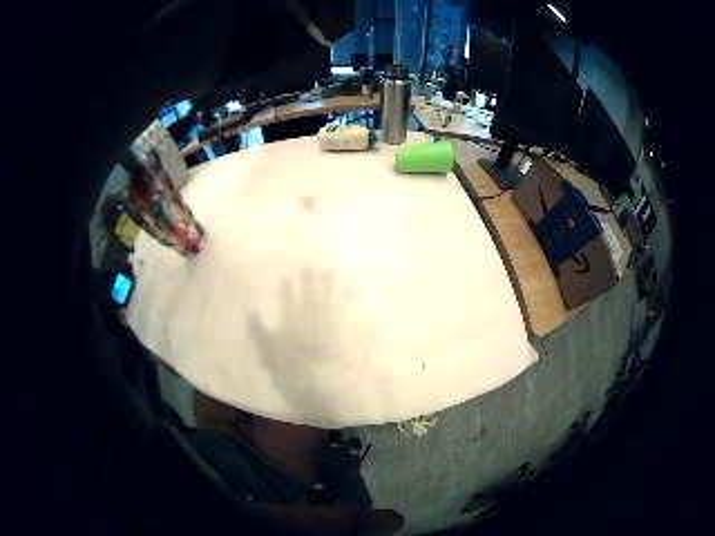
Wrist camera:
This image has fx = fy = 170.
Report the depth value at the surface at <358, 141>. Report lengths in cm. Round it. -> Approximately 44 cm.
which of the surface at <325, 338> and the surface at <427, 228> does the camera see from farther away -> The surface at <427, 228>.
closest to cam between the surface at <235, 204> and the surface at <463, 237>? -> The surface at <463, 237>.
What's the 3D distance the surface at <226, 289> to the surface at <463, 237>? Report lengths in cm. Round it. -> Approximately 44 cm.
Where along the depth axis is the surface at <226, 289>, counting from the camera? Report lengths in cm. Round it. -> Approximately 25 cm.
